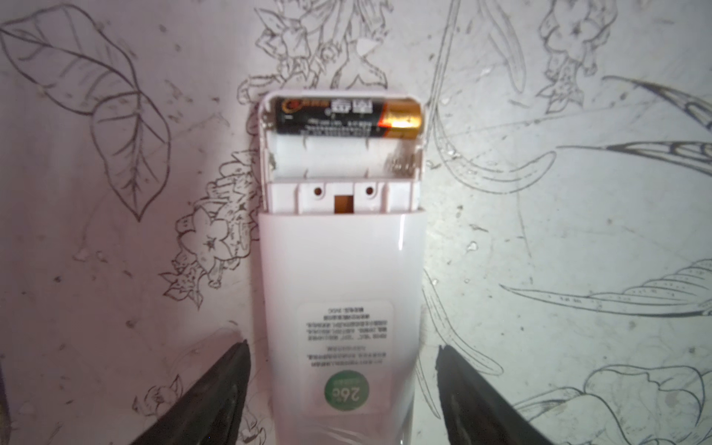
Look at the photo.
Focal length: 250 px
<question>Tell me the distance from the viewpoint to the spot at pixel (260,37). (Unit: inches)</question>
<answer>3.2 in</answer>
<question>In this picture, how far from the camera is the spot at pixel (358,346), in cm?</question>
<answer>8.4 cm</answer>
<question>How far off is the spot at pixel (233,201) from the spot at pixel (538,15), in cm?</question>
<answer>12.1 cm</answer>
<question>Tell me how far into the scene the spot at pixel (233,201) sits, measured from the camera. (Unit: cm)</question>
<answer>9.1 cm</answer>
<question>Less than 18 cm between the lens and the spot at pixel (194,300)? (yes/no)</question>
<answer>yes</answer>
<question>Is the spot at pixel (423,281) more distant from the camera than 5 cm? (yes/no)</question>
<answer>yes</answer>
